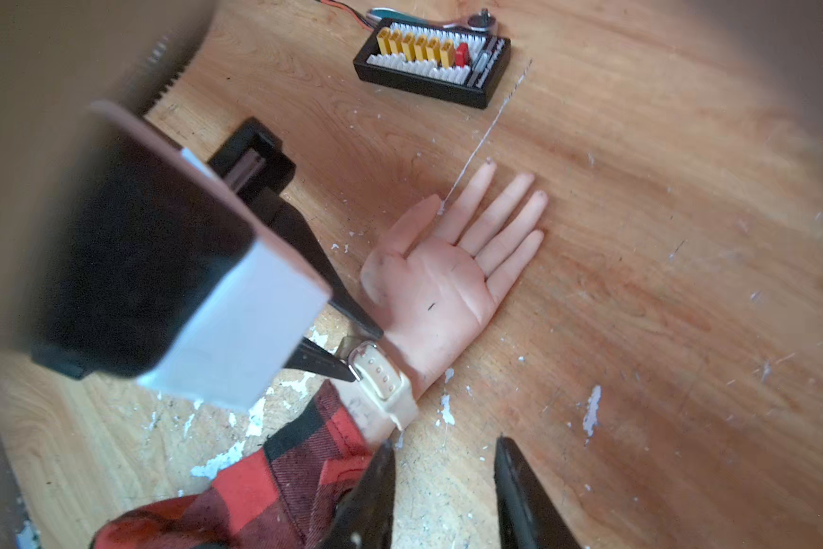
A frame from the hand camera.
[request] Tell me the up/down offset of the connector board at (424, 60) relative to the end effector's line of sight in the wrist image. (Unit: mm)
[reply] up by 125
[request] In this wrist-cam shot, is the red sleeve at (260, 519) right of the fingers?
[reply] no
[request] wrist view, how much up or down to line the jaws with the red sleeve at (260, 519)? (Unit: mm)
[reply] down by 71
[request] aim check on the watch at (386, 385), tolerance 20 millimeters
[reply] no
[request] With 450 millimeters more along my pointing direction, would I still be short of the connector board at (424, 60)?
[reply] no
[request] Along the tool's pointing axis, how far past the tip is the red sleeve at (260, 519)? (Unit: mm)
[reply] 21
